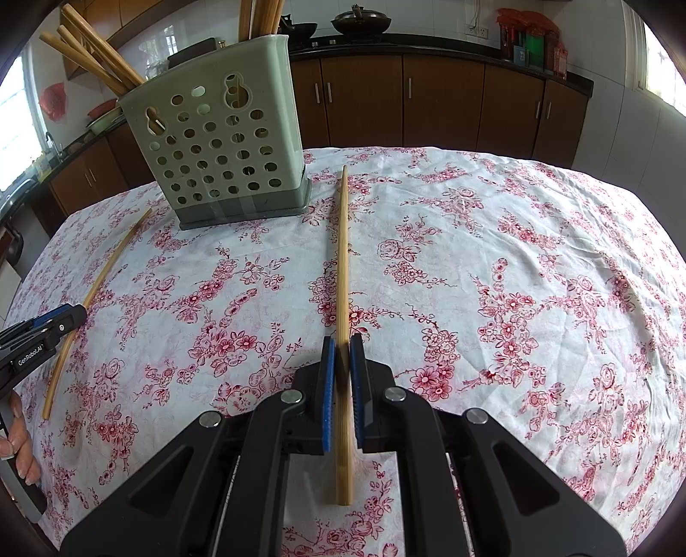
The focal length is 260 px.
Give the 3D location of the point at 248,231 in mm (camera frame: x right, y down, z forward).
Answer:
(-76, -38, 203)

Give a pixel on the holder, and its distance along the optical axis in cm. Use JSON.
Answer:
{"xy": [219, 142], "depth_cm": 15.8}

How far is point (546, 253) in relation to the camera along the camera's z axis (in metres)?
0.164

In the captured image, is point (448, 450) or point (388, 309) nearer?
point (448, 450)

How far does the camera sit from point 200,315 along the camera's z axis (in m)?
0.151

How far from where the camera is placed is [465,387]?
111 mm

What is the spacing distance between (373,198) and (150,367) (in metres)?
0.212

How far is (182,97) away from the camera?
122 millimetres

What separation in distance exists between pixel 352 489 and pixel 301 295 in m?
0.110

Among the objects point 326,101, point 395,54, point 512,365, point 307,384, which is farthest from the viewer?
point 326,101

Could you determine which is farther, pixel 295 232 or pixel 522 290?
pixel 295 232

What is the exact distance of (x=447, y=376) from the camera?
0.380 feet

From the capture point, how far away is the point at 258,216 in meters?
0.210

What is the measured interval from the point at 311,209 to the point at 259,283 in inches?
3.24

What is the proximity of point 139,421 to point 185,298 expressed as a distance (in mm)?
92

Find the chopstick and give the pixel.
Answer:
(106, 270)

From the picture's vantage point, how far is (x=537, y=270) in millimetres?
154

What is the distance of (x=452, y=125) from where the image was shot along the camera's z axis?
110.1cm

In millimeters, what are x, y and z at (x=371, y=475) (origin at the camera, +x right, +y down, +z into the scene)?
(12, 84, 90)
